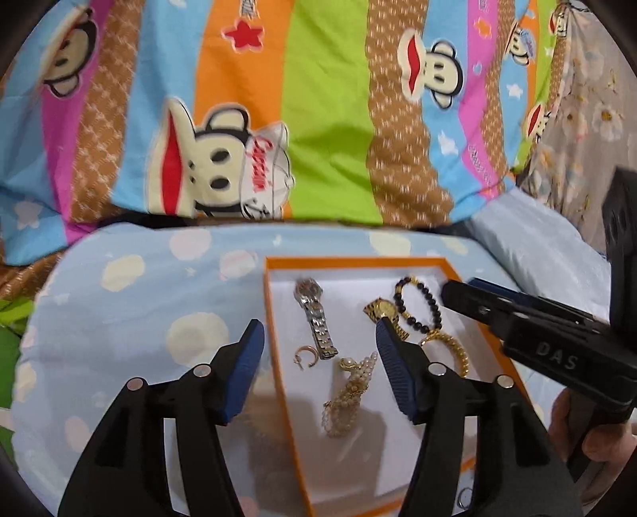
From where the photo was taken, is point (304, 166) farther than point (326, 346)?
Yes

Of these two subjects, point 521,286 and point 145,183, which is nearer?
point 145,183

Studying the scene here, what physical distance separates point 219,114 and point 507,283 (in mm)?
497

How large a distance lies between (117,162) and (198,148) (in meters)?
0.14

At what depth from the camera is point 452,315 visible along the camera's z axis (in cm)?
23.6

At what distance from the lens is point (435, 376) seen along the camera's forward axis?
0.229 ft

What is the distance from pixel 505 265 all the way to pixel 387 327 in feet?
1.22

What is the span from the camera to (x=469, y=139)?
1.531 ft

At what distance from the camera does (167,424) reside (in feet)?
0.36

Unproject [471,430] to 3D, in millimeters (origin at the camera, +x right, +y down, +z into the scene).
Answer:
(129, 146, 138)

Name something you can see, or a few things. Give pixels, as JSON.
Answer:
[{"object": "small hoop earring", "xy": [305, 354]}, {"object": "pearl strand", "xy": [350, 394]}]

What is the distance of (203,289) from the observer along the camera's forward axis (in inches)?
7.73

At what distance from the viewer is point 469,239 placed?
1.292ft

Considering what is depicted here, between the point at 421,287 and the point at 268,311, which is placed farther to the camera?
the point at 421,287

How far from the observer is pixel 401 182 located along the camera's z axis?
1.217 feet

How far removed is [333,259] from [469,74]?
59.3 cm

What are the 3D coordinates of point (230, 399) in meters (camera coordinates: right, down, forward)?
(-0.029, 0.048, 0.069)

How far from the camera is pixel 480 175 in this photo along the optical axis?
457 mm
